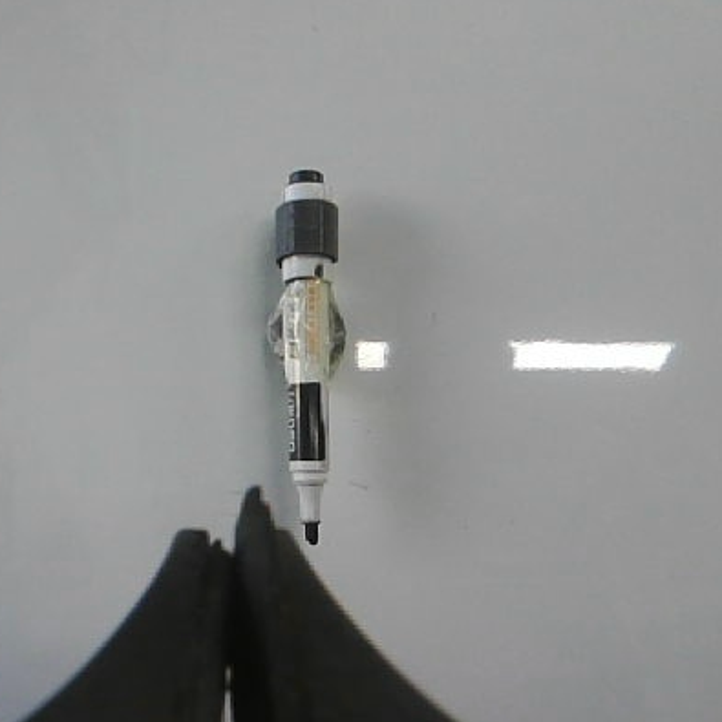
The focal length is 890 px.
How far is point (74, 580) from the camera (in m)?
0.36
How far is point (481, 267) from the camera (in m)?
0.35
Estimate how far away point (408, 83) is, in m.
0.36
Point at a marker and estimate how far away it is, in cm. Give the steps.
Pixel: (306, 329)
Endpoints: (307, 170), (307, 538)
Size in pixels = 538 − 170 = 368 px
Physical size ≈ 13.8 cm
Depth = focal length × physical size ÷ size in pixels = 890 × 13.8 ÷ 368 = 33.4 cm
